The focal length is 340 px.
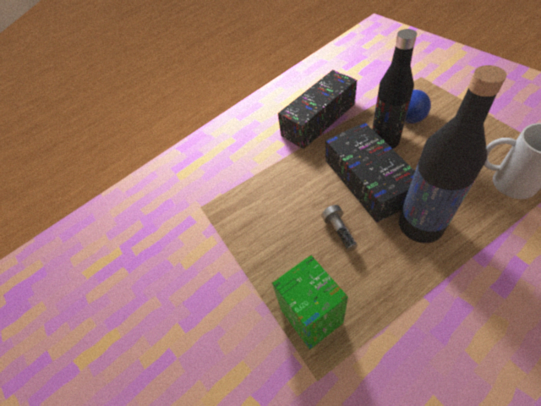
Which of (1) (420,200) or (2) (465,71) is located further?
(2) (465,71)

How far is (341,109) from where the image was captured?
29.86 inches

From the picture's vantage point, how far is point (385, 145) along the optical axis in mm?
626

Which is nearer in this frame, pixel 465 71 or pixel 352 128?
pixel 352 128

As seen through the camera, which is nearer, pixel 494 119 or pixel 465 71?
pixel 494 119

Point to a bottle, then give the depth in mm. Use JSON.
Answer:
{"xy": [396, 90], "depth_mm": 585}

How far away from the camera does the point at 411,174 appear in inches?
22.83

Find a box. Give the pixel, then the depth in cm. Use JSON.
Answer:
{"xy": [317, 108], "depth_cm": 69.9}

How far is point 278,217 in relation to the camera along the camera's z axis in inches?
25.13

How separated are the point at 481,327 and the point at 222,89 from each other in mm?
1735

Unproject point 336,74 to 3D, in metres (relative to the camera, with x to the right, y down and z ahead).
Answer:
(0.148, -0.289, 0.756)

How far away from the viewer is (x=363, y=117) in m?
0.762

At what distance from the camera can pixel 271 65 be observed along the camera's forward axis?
1970 millimetres

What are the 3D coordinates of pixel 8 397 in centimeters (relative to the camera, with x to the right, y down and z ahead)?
(-40.1, 29.9, 51.5)

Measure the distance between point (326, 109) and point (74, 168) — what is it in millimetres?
1466

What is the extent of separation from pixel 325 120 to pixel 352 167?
0.173m

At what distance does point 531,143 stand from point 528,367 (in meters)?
0.362

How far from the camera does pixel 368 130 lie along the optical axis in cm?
65.3

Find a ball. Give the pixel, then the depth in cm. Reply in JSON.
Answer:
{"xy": [418, 106], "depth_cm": 68.0}

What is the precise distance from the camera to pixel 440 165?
0.427 m
